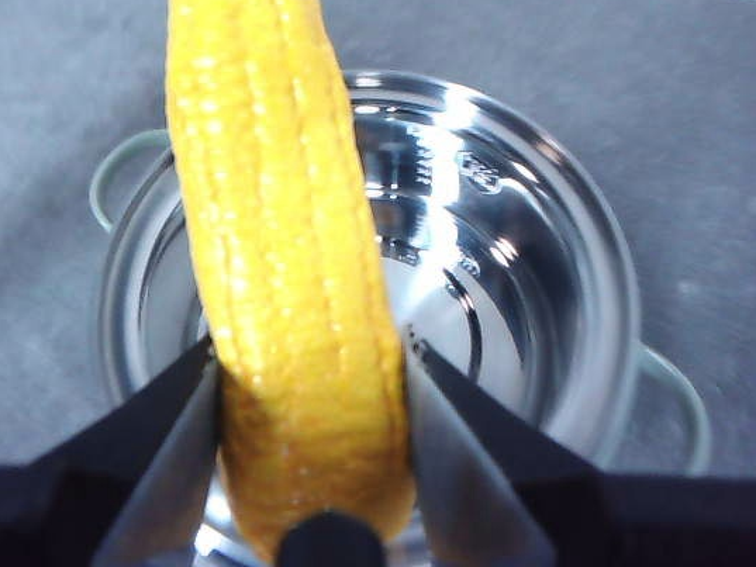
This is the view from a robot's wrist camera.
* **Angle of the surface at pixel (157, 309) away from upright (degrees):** 16
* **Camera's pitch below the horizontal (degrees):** 67
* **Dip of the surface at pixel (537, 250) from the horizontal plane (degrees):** 75
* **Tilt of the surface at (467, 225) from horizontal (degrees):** 76
